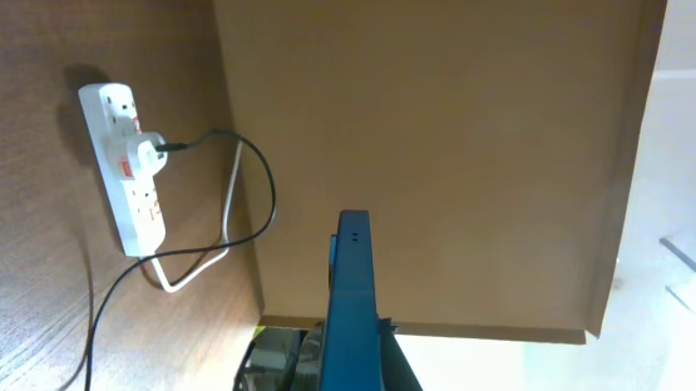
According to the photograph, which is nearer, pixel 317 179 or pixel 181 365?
pixel 181 365

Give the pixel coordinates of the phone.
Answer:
(355, 301)

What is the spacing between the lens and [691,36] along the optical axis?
1918 mm

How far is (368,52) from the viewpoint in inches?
29.97

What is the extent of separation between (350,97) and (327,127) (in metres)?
0.077

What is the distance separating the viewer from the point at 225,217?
0.797 metres

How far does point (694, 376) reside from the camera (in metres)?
2.509

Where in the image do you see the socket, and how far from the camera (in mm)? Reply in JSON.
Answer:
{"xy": [127, 162], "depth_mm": 443}

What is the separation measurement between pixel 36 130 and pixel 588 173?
2.789ft

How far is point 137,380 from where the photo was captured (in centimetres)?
52.1

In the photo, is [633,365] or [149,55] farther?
[633,365]

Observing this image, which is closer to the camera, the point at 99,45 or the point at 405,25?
the point at 99,45

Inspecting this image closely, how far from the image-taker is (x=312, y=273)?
3.188 feet

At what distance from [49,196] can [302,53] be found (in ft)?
1.684

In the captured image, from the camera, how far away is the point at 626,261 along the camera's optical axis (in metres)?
2.359

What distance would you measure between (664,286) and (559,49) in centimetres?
239.5

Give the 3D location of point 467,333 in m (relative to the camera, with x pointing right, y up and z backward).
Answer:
(0.282, -0.328, -0.949)

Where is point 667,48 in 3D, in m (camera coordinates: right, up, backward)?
(1.579, 0.728, -1.951)

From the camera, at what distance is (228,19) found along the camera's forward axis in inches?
30.99
